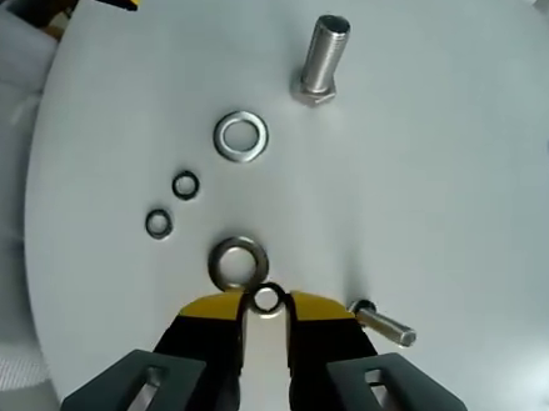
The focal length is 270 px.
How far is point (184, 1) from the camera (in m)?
0.205
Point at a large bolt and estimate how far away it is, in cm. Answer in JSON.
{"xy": [313, 88], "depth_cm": 16.2}
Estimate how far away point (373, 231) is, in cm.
15.2
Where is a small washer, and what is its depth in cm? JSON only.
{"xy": [233, 154], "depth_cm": 16.4}
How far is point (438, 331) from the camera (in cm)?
13.2
